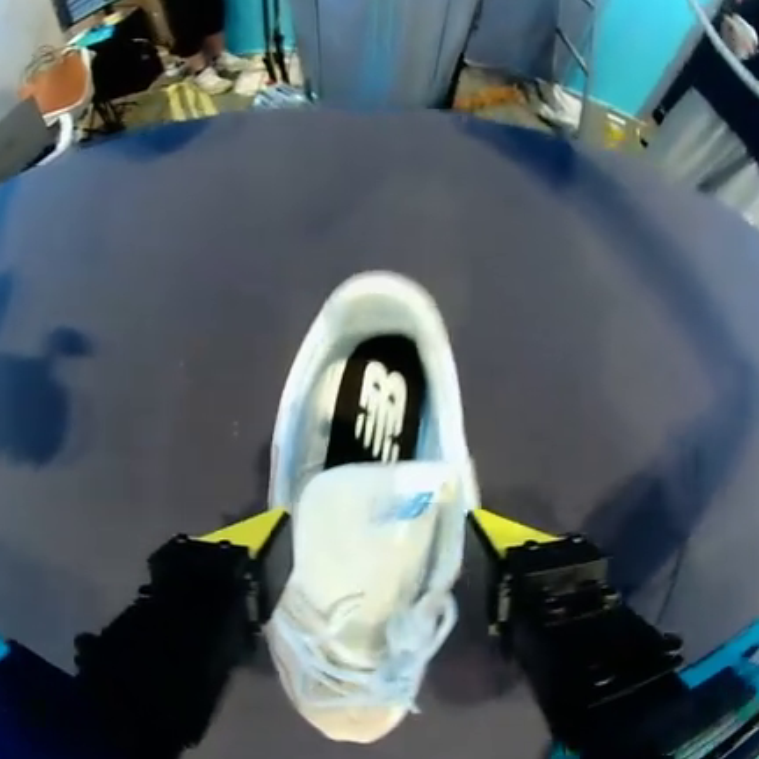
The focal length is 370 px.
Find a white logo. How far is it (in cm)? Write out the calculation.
Position in the image: (380, 415)
Endpoints: (360, 408), (403, 415)
Apparent size = √((403 − 360)² + (415 − 408)²) = 44 px
Real size ≈ 2.4 cm
Distance = focal length × real size / apparent size = 370 × 2.4 / 44 = 20.2 cm
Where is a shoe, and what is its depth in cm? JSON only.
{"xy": [392, 361], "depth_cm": 20.6}
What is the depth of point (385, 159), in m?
0.320
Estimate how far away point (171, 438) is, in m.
0.242
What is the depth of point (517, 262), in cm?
29.8
